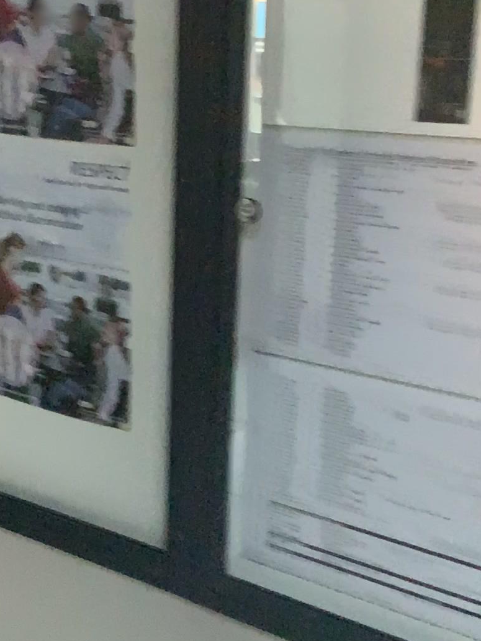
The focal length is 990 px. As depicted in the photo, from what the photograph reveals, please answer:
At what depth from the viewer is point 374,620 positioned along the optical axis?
1325 millimetres

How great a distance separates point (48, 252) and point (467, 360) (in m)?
0.67

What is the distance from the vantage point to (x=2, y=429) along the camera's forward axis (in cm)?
167

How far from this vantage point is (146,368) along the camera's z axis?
147cm

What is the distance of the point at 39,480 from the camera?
165cm

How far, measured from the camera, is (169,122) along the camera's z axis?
4.43 ft

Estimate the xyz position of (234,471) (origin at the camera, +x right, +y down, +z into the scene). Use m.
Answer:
(-0.01, 0.21, 1.41)

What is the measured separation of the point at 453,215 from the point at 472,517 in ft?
1.22

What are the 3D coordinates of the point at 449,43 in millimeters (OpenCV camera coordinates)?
(239, -317, 1119)

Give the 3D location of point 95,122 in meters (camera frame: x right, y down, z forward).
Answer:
(-0.21, -0.29, 1.43)

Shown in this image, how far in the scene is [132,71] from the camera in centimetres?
138

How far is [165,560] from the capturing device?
1.47 m

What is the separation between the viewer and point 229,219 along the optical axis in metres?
1.28

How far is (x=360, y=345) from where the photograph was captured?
4.15ft

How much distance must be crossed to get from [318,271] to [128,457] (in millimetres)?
458

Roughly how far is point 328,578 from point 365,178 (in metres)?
0.54
